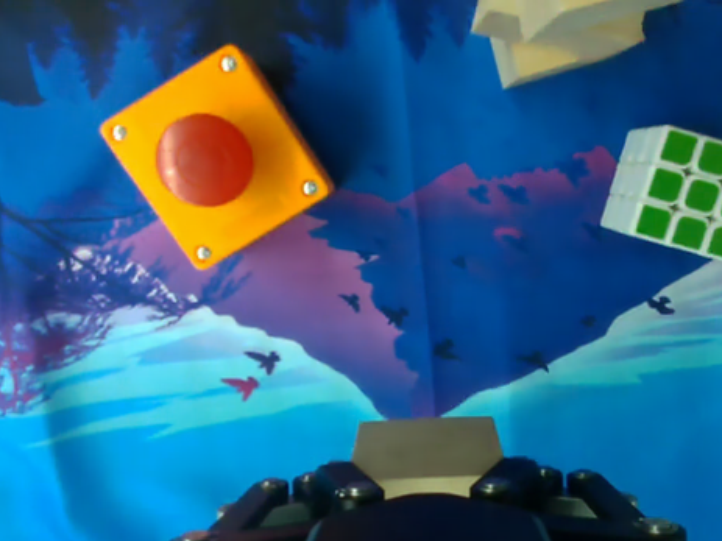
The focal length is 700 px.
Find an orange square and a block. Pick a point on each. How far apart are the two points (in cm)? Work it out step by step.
Orange square: pixel (222, 88), depth ≈ 31.3 cm
Block: pixel (690, 176), depth ≈ 33.9 cm
Offset across the image ≈ 21.9 cm
Depth offset = 33.9 - 31.3 = 2.6 cm
Total distance = √(offset across the image² + depth offset²) = √(21.9² + 2.6²) = 22.1 cm
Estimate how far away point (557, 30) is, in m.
0.247
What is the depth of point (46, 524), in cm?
40.5
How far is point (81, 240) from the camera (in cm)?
38.2
